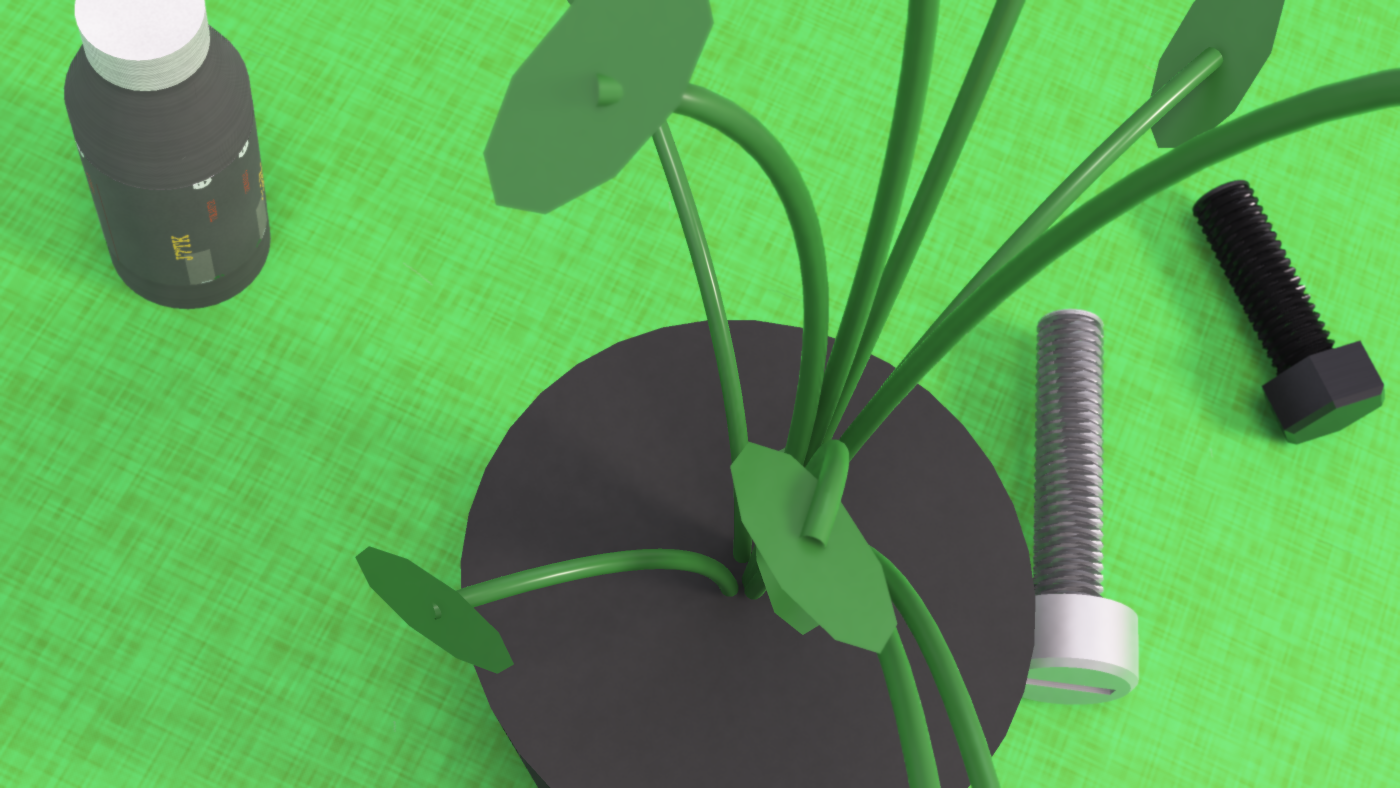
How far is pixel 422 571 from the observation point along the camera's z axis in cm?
33.6

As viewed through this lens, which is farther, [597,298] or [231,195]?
[597,298]

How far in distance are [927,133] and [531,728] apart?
0.284 meters

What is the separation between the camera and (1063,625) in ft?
1.639

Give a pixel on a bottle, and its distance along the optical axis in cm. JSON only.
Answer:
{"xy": [169, 149], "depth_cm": 46.9}

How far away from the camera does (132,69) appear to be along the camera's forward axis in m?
0.446

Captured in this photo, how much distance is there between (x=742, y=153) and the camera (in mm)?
590

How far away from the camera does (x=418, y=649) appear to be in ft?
1.674

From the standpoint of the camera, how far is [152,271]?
52.2 cm

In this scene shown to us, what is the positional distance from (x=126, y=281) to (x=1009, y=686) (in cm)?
28.3

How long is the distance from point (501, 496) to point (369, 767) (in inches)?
4.82

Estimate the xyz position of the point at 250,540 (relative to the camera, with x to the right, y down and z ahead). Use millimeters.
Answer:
(-123, 40, 516)

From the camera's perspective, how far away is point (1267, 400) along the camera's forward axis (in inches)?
22.45

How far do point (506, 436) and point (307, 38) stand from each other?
222 mm

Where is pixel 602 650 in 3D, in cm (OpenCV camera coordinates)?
(-2.1, 5.4, 39.9)

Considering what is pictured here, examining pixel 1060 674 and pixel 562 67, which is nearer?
pixel 562 67

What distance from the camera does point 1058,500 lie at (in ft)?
1.732

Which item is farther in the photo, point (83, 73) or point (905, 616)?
point (83, 73)
